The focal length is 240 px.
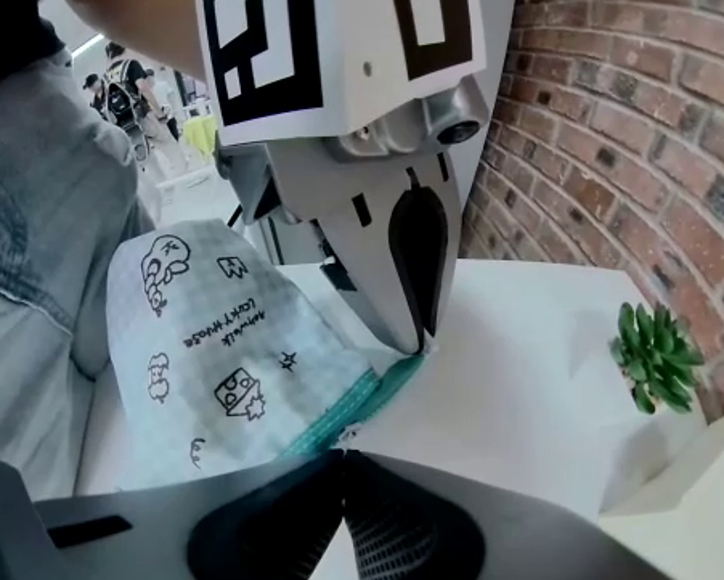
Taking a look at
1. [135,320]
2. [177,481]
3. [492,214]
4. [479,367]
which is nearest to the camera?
[177,481]

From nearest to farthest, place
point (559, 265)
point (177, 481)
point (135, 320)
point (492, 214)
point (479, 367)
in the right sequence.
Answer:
point (177, 481)
point (135, 320)
point (479, 367)
point (559, 265)
point (492, 214)

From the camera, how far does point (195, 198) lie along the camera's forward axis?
1.840 m

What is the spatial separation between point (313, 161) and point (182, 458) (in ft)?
0.468

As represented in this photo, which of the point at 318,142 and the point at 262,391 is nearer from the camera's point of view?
the point at 318,142

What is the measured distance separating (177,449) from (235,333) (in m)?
0.068

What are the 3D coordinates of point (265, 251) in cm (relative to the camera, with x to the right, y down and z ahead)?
(-26.2, -11.1, 64.0)

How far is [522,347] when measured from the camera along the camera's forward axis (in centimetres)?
16.6

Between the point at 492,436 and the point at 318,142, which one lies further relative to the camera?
the point at 492,436

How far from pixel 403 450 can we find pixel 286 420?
0.067m

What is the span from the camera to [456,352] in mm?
161

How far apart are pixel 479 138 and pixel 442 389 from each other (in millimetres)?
577

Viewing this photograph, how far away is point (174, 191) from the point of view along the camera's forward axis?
199.2cm

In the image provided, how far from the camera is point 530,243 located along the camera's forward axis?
47.7 cm

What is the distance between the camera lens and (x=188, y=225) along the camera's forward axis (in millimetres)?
124

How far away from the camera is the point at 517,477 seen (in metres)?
0.102

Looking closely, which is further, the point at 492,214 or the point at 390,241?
the point at 492,214

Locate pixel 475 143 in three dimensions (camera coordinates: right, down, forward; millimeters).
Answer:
(256, -335, 499)

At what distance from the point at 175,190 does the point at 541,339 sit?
2926mm

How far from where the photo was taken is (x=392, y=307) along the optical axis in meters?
0.121

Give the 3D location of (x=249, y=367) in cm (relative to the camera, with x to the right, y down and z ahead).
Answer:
(-6.1, 4.1, 11.8)

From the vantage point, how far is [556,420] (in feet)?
0.413

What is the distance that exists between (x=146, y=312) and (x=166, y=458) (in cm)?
7.9
